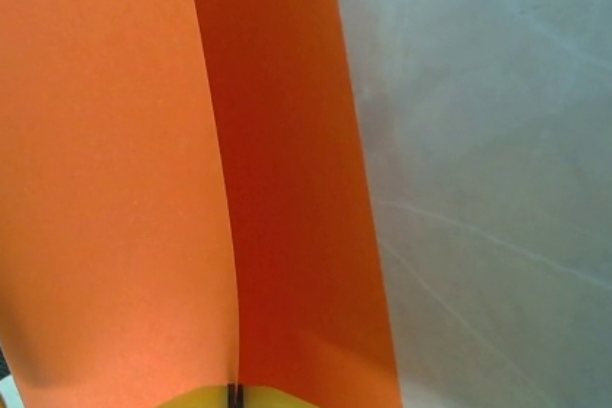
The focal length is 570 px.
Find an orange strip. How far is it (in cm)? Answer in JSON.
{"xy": [316, 346], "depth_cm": 9.8}
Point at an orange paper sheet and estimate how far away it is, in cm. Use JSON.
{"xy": [75, 3], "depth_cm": 8.6}
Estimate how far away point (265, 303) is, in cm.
9.8
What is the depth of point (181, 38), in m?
0.084
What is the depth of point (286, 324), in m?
0.098
